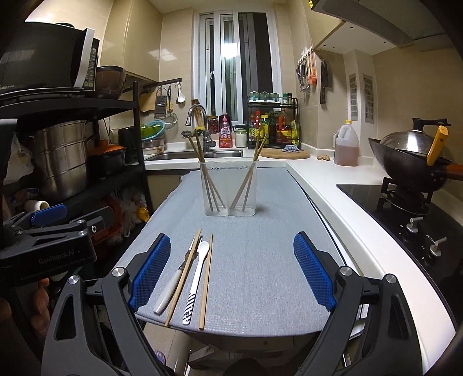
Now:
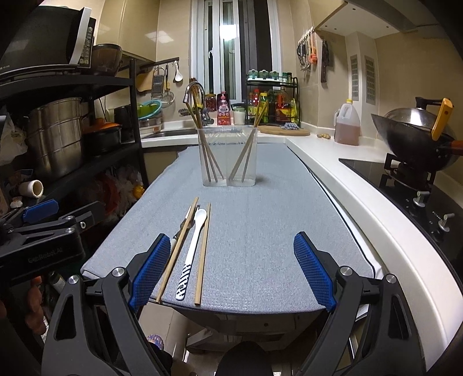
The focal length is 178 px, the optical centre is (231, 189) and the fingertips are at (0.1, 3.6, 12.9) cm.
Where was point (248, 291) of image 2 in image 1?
[245, 317]
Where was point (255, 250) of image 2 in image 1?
[253, 280]
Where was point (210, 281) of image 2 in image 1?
[213, 309]
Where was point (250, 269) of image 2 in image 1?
[248, 298]
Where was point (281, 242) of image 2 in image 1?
[277, 273]
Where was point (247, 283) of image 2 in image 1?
[245, 311]
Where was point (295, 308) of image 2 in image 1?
[287, 332]
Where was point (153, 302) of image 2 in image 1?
[162, 325]
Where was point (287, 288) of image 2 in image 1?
[280, 315]
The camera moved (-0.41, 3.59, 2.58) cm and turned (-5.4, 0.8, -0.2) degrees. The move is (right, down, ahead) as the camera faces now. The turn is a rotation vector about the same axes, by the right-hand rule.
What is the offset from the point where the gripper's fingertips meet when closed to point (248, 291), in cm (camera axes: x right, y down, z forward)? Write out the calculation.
Same point in image 1: (245, 317)
Lens distortion: too large to triangulate
Depth ≈ 19.6 cm
Right of the camera ≈ 2.1 cm
Down from the camera ≈ 12.7 cm
From the fingertips = (right, down, depth) - fingertips = (2.1, 12.7, 19.6) - (0.1, 3.6, 12.9) = (2.0, 9.1, 6.7) cm
Between the fingers? no
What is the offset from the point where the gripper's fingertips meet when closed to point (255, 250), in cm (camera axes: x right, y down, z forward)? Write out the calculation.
Same point in image 1: (253, 280)
Lens distortion: too large to triangulate
Depth ≈ 26.2 cm
Right of the camera ≈ 3.7 cm
Down from the camera ≈ 9.3 cm
From the fingertips = (right, down, depth) - fingertips = (3.7, 9.3, 26.2) - (0.1, 3.6, 12.9) = (3.6, 5.7, 13.3) cm
Between the fingers? no
